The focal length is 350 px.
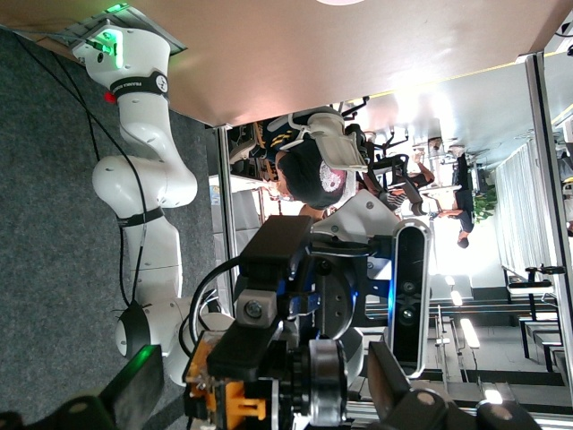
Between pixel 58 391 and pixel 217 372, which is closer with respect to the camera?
pixel 217 372

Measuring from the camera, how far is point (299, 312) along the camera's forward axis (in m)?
0.232

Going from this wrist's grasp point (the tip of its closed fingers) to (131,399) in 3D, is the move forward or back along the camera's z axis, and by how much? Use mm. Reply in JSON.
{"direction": "back", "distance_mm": 44}

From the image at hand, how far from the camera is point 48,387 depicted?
2.619 ft

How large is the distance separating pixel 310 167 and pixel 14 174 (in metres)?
1.948

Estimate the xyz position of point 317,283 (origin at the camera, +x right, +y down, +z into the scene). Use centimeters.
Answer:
(2.3, 5.3, 28.3)

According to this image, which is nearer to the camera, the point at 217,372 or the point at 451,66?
the point at 217,372

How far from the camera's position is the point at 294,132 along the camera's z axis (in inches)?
98.31

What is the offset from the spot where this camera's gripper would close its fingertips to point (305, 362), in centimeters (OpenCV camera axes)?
(1.9, 1.7, 2.7)

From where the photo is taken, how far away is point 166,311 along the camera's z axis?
0.701 meters

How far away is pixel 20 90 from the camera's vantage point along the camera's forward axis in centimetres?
78.5

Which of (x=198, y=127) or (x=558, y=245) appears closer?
(x=558, y=245)

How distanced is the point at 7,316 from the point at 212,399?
0.773 metres

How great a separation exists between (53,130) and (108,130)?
171 mm

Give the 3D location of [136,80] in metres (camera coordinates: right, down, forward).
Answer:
(-0.345, -0.312, 0.778)

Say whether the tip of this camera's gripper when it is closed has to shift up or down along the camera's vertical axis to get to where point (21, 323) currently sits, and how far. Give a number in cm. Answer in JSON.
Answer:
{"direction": "down", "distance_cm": 16.8}

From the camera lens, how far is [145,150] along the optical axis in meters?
0.802

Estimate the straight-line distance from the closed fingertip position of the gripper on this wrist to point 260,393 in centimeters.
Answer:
4.3

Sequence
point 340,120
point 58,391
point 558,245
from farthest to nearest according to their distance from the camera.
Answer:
1. point 340,120
2. point 558,245
3. point 58,391

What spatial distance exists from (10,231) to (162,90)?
45.5 cm

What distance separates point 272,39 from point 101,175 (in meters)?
0.543

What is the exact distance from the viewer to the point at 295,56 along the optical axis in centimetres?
100.1

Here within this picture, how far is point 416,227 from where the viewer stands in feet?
0.880

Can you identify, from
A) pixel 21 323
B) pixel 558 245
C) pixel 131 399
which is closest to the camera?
pixel 131 399

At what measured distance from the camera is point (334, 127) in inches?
95.91

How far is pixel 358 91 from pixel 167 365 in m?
1.105

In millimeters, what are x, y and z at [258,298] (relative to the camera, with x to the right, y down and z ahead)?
(-19, 48, 209)
